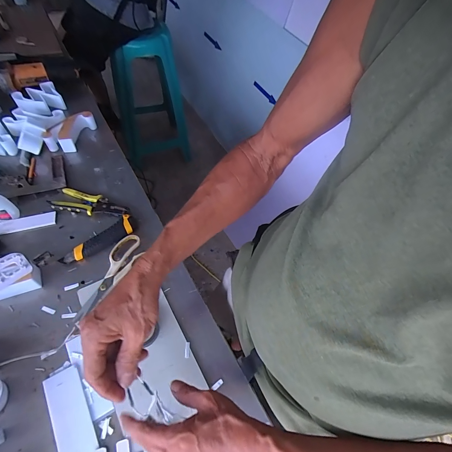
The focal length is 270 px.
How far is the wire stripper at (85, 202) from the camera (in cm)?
61.7
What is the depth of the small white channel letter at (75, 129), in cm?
72.6
